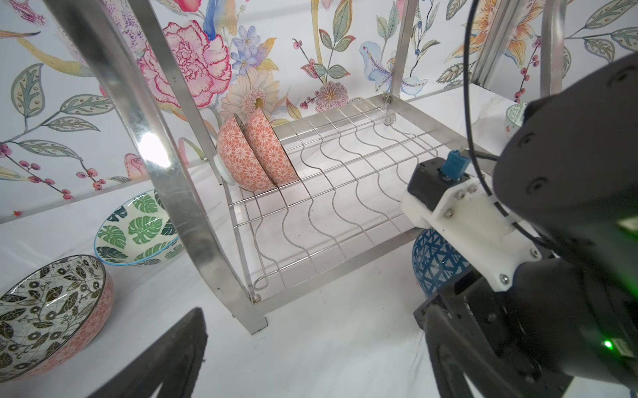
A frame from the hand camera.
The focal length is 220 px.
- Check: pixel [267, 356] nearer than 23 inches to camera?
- Yes.
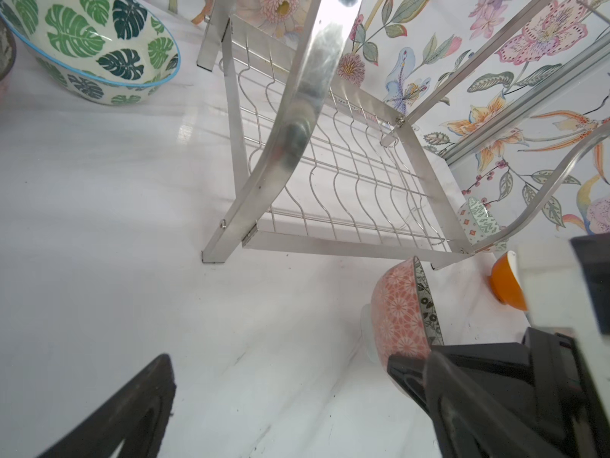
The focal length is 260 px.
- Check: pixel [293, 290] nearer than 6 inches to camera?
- No.
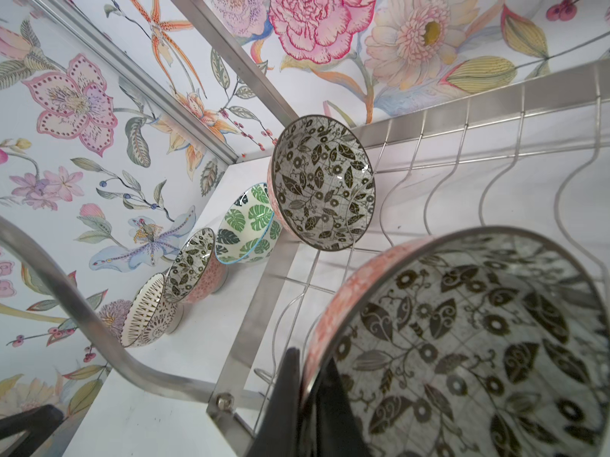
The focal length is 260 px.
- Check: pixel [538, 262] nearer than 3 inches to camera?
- No.
